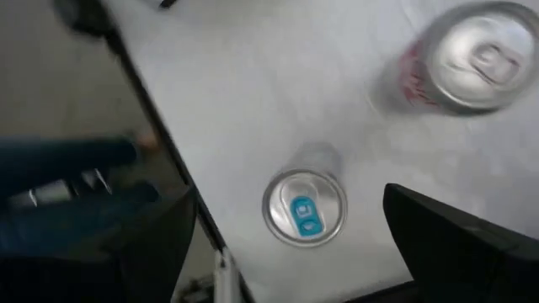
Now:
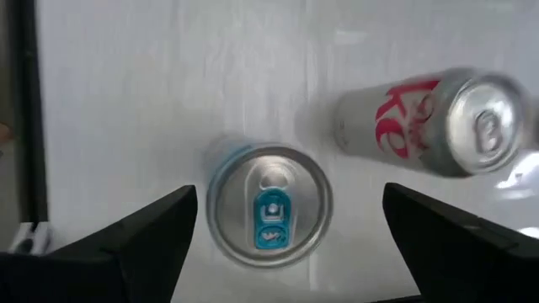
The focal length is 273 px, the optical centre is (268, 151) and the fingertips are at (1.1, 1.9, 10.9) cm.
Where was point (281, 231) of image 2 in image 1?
[314, 222]
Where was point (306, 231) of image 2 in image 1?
[334, 217]
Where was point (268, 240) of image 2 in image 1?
[308, 229]
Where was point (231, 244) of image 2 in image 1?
[288, 237]
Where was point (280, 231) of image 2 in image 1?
[313, 222]
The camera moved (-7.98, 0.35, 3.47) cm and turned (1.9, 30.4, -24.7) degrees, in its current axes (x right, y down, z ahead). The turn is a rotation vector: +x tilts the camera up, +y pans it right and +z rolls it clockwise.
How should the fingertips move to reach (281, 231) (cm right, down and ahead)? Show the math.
In image 1: (314, 222)
Lens distortion: small
With the camera's turn undone = (314, 222) rotated by (-1.9, -30.4, 24.7) degrees = (128, 219)
Disparity in x = 128 - 281 = -153 px
Pixels from centre = 128 - 268 = -140 px
Depth = (focal length * move right - pixels from centre * move ahead) / disparity = (273 * (-7.98) - (-140) * 3.47) / (-153) = (-2178.54 - (-485.8)) / (-153) = -1692.74 / (-153) = 11.1 cm
Right of the camera = (x - centre x) * depth / focal length = (281 - 268) * 11.1 / 273 = 0.5 cm
Down from the camera = (y - centre y) * depth / focal length = (231 - 151) * 11.1 / 273 = 3.3 cm
From the fingertips = (right, down, depth) - fingertips = (0.5, 3.3, 11.1) - (1.1, 1.9, 10.9) = (-0.6, 1.4, 0.2) cm
Would the fingertips close on that exact spot? maybe
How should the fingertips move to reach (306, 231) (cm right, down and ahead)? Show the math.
In image 1: (334, 217)
Lens distortion: small
With the camera's turn undone = (334, 217) rotated by (-1.9, -30.4, 24.7) degrees = (152, 220)
Disparity in x = 152 - 306 = -154 px
Pixels from centre = 152 - 268 = -116 px
Depth = (focal length * move right - pixels from centre * move ahead) / disparity = (273 * (-7.98) - (-116) * 3.47) / (-154) = (-2178.54 - (-402.52)) / (-154) = -1776.02 / (-154) = 11.5 cm
Right of the camera = (x - centre x) * depth / focal length = (306 - 268) * 11.5 / 273 = 1.6 cm
Down from the camera = (y - centre y) * depth / focal length = (231 - 151) * 11.5 / 273 = 3.4 cm
From the fingertips = (right, down, depth) - fingertips = (1.6, 3.4, 11.5) - (1.1, 1.9, 10.9) = (0.5, 1.5, 0.6) cm
Would the fingertips close on that exact spot? maybe
